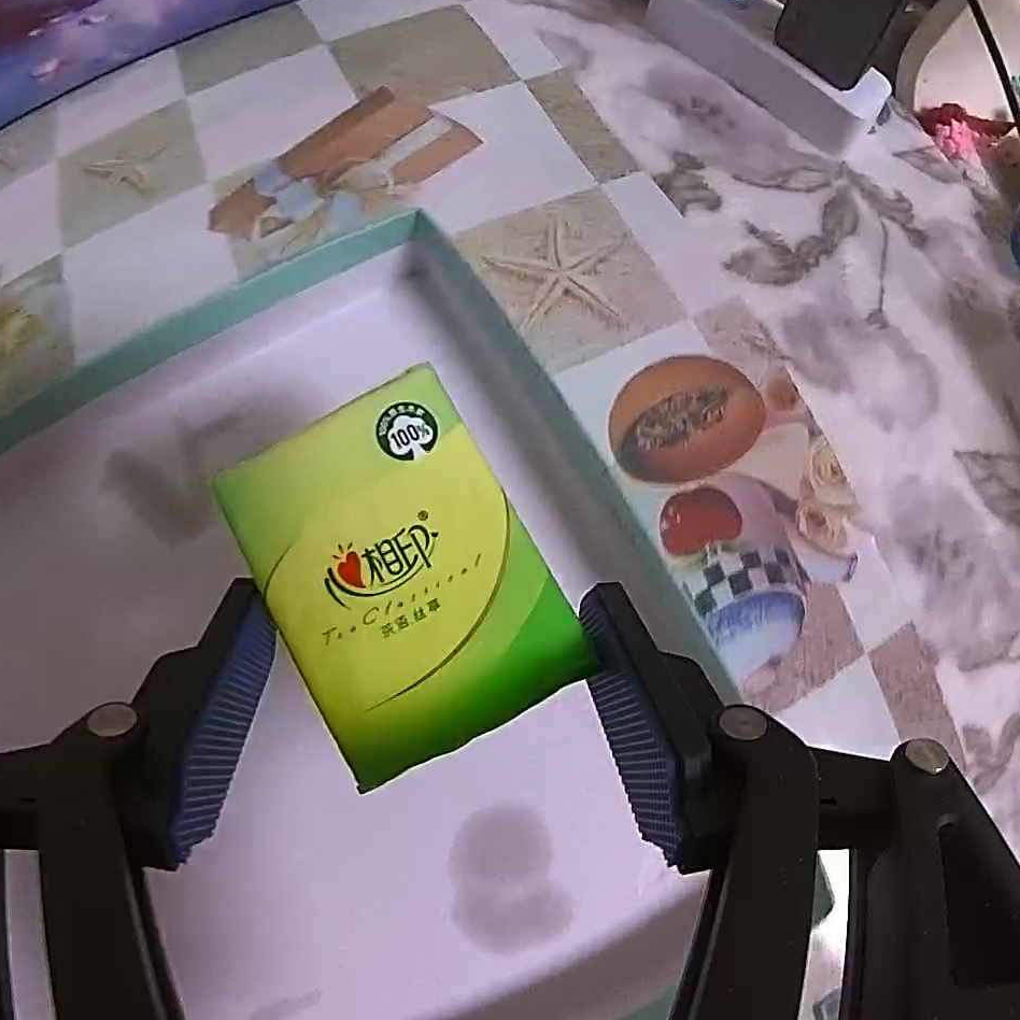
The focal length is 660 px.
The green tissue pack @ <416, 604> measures 4.4 cm across.
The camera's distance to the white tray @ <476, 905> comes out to 14.1 cm.
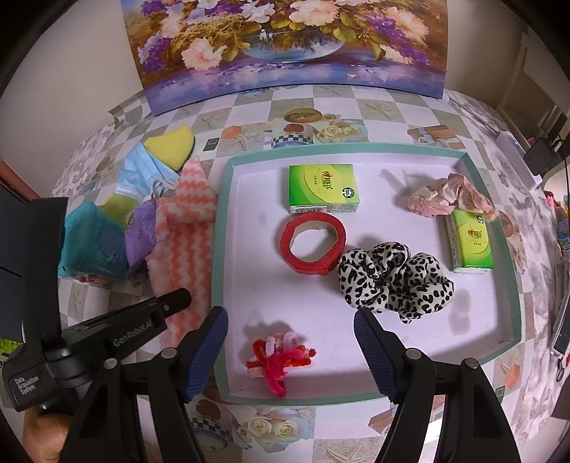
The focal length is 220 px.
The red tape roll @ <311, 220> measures 5.3 cm across.
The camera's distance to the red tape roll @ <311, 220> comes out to 19.1 cm.
